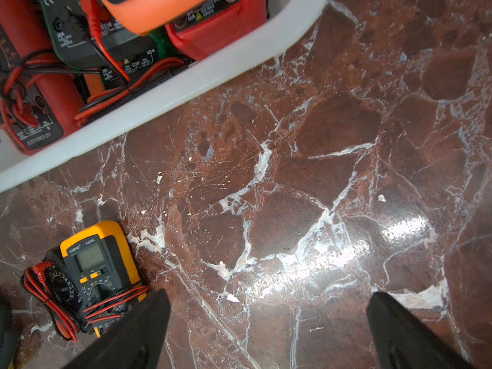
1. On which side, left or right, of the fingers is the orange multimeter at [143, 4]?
The answer is left.
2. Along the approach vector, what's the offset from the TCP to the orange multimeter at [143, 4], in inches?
2.7 inches forward.
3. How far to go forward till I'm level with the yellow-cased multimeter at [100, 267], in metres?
0.129 metres in the pointing direction.
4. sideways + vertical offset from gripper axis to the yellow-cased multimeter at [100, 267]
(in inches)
Go 8.1 inches to the left and 5.0 inches down.
